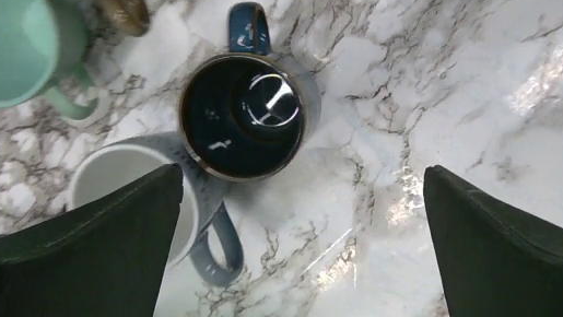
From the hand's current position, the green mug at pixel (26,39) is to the left.
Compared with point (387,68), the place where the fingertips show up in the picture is lower.
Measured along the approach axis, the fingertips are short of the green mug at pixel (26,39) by 146 mm.
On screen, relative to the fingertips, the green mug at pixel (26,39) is higher.
